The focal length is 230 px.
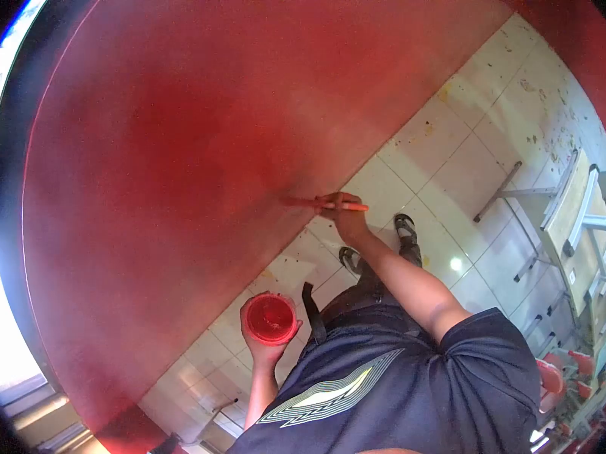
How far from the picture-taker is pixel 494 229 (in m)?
1.085

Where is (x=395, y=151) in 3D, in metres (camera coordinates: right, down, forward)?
(0.530, -0.440, 1.225)

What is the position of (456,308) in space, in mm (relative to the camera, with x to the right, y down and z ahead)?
(267, 145, 326)

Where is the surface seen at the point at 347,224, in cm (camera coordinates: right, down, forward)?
(8.7, -0.5, 45.5)

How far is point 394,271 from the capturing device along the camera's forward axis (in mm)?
417

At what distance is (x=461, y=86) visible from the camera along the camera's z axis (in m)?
1.061

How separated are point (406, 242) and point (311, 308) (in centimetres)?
91.8

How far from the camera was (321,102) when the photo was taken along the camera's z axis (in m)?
0.960

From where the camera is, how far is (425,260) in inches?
47.98

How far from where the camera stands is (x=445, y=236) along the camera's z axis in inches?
46.46

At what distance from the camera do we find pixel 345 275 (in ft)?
4.456

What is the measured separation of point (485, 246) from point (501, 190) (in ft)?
1.233

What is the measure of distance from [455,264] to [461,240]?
0.151 metres

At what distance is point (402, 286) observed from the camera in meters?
0.402

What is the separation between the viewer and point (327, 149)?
109.8 centimetres
